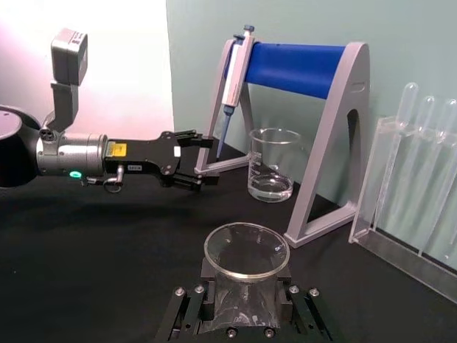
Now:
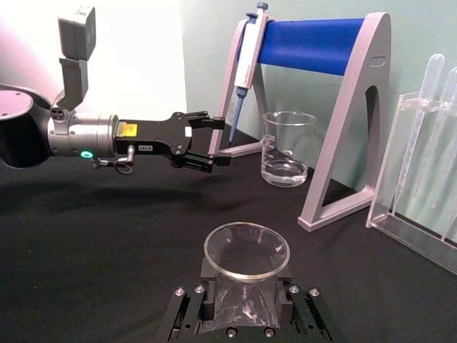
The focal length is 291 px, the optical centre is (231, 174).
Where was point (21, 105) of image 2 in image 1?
[10, 126]
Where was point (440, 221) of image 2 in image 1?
[417, 237]
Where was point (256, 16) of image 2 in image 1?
[243, 38]
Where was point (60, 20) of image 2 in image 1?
[53, 48]
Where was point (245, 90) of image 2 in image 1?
[232, 108]
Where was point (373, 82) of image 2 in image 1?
[354, 106]
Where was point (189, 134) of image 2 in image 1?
[178, 154]
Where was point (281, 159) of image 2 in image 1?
[267, 174]
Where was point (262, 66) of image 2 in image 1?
[249, 84]
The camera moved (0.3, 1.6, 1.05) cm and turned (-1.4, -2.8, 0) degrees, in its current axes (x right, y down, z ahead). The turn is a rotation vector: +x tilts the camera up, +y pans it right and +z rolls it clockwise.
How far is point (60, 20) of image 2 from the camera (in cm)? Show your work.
In image 1: (53, 48)
Lens distortion: small
Corrected for the turn = (53, 48) rotated by (1.4, 2.8, 0) degrees = (70, 43)
Shift in y = 43 - 20 = 23 px
Pixels from centre = 43 - 174 = -131 px
Depth = (focal length · move down - pixels from centre · move ahead) / shift = (291 · 1.6 - (-131) · 1.05) / 23 = (465.6 - (-137.55)) / 23 = 603.15 / 23 = 26.2 cm
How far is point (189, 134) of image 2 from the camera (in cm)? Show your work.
In image 1: (178, 154)
Lens distortion: small
Corrected for the turn = (178, 154) rotated by (1.4, 2.8, 0) degrees = (192, 147)
Shift in y = 147 - 134 = 13 px
Pixels from centre = 147 - 174 = -27 px
Depth = (focal length · move down - pixels from centre · move ahead) / shift = (291 · 1.6 - (-27) · 1.05) / 13 = (465.6 - (-28.35)) / 13 = 493.95 / 13 = 38.0 cm
